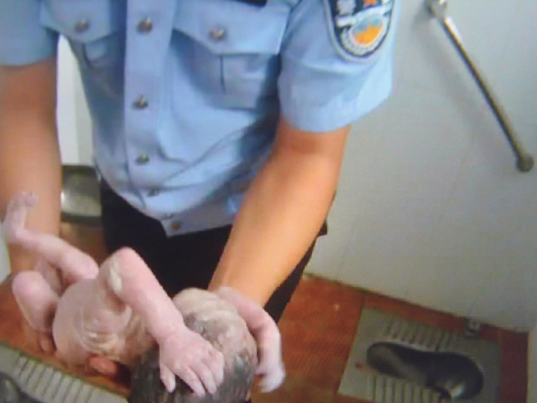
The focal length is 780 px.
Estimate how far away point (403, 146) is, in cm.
196.9
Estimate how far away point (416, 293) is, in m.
2.313
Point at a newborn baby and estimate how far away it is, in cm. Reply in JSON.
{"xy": [149, 333], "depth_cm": 95.1}
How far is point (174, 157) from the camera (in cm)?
119.5
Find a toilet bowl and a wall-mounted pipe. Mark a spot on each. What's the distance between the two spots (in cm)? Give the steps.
Toilet bowl: pixel (423, 369), depth ≈ 220.6 cm
Wall-mounted pipe: pixel (501, 116), depth ≈ 179.2 cm
Gap across the image ≈ 67.0 cm
Depth gap = 220.6 - 179.2 = 41.4 cm
Total distance = sqrt(gap across the image^2 + depth gap^2) = sqrt(67.0^2 + 41.4^2) = 78.8 cm
